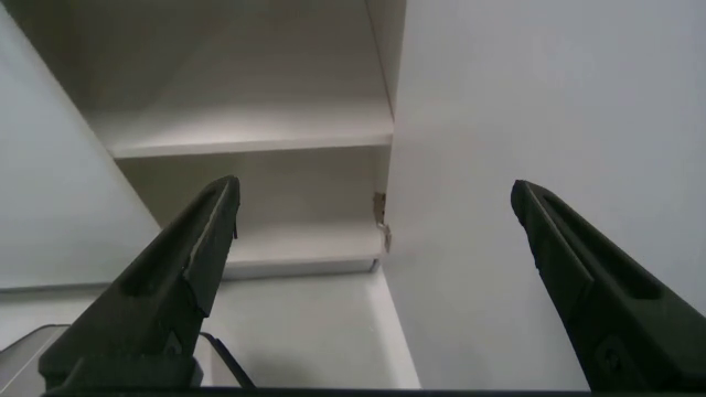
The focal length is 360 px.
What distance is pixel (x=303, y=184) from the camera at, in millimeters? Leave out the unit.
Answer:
763
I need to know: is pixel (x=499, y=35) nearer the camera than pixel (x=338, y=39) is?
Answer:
Yes.
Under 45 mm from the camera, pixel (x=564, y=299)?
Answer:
No.
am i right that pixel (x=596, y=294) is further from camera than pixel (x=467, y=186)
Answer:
No.
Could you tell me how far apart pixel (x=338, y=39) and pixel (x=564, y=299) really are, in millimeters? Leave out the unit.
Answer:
613
